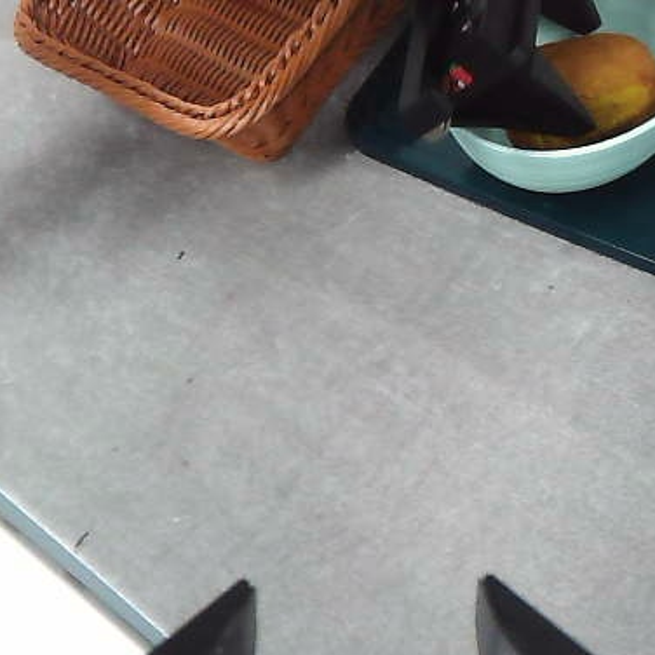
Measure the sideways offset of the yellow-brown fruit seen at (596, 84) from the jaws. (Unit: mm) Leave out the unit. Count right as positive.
99

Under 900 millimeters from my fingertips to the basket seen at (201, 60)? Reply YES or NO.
YES

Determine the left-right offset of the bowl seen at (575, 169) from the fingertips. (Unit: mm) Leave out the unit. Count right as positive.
88

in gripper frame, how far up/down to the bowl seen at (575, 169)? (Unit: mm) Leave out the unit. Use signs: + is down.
-49

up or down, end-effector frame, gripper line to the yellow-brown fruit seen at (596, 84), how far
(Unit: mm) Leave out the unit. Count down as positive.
-82

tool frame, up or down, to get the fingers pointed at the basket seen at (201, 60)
up

